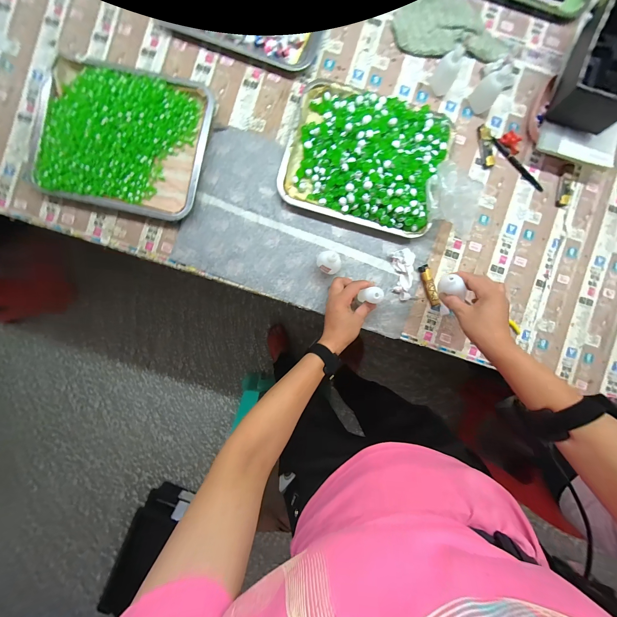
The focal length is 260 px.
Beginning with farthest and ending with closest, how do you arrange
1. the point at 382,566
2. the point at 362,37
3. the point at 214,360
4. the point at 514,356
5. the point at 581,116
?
1. the point at 214,360
2. the point at 362,37
3. the point at 581,116
4. the point at 514,356
5. the point at 382,566

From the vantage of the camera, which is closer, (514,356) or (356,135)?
(514,356)

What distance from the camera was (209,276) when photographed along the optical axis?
50.7 cm

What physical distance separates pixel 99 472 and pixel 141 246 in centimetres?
133.3

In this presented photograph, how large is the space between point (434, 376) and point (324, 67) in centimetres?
117.9

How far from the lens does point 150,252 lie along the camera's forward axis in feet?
1.670

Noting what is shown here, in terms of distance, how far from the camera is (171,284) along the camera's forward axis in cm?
117.2

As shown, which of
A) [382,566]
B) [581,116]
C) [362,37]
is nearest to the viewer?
[382,566]

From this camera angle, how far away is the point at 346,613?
0.160m

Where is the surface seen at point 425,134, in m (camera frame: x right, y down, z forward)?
(0.211, -0.314, 0.469)

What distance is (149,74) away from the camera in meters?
0.484

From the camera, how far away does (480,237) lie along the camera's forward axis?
51.1cm

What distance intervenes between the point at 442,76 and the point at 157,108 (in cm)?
52.4

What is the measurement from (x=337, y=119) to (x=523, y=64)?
37.5 centimetres

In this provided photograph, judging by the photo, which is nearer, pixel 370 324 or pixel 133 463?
pixel 370 324

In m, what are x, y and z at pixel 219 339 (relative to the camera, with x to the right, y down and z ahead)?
(-0.406, 0.140, 1.195)

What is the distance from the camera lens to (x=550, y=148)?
0.473m

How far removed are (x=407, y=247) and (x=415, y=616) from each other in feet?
1.599

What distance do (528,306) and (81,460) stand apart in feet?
5.988

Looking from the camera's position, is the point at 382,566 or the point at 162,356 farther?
the point at 162,356

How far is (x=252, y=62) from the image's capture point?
1.647 feet

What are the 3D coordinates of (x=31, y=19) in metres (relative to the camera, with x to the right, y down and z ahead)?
(-0.526, -0.549, 0.495)

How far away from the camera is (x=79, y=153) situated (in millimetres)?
472
